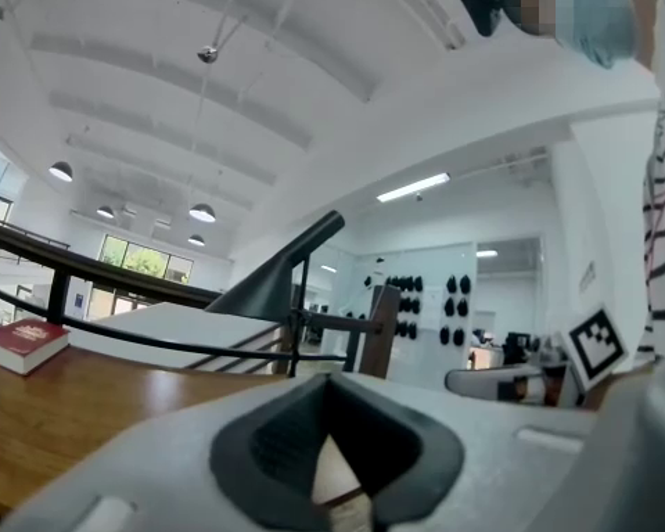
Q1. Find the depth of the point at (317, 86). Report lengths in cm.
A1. 249.8cm

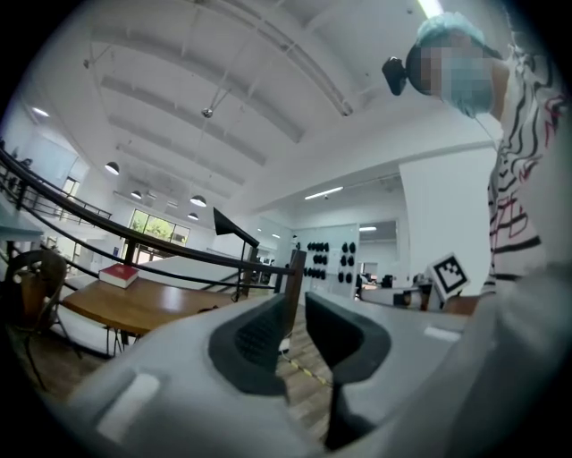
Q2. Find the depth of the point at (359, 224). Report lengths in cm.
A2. 350.1cm

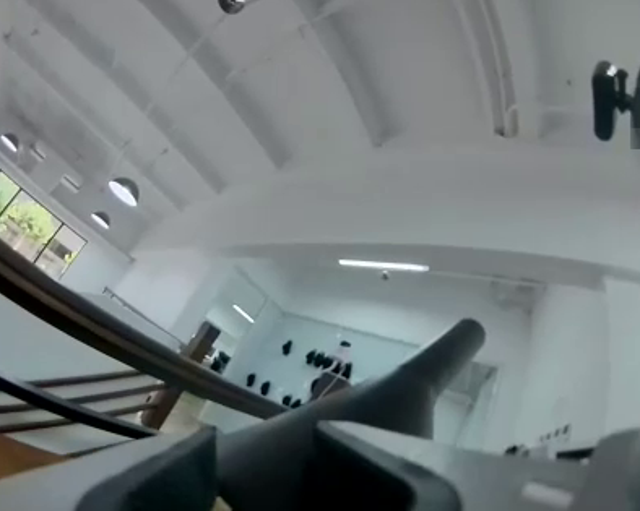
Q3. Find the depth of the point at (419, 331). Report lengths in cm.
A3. 338.7cm

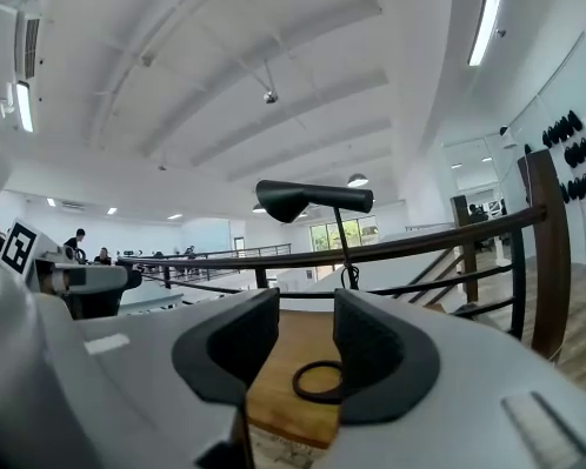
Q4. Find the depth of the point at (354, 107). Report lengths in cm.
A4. 337.3cm

